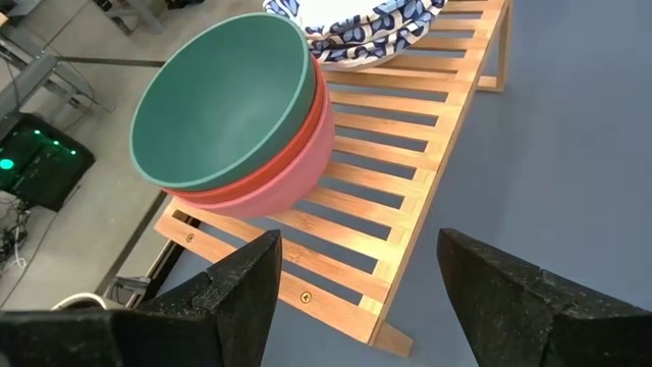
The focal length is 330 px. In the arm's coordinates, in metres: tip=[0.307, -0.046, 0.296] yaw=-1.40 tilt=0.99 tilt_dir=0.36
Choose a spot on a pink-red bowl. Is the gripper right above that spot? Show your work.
Pink-red bowl: at (295, 167)
Going straight down, the gripper lands at: (420, 364)
Offset right in the image: about -0.051 m
Offset up in the image: about 0.088 m
Image right, in the arm's axes = (cos(yaw), sin(yaw)) = (cos(-1.40), sin(-1.40)) = (0.170, -0.985)
Image up, in the arm's axes = (-sin(yaw), cos(yaw)) = (0.985, 0.170)
Move = offset right * image right + offset up * image up = -0.051 * (0.170, -0.985) + 0.088 * (0.985, 0.170) = (0.078, 0.065) m
Target = tip + move = (0.307, -0.046) + (0.078, 0.065) = (0.385, 0.019) m
Length of the move = sqrt(0.078^2 + 0.065^2) = 0.102 m
Lined up (within 0.02 m)? 0.102 >= 0.02, so no
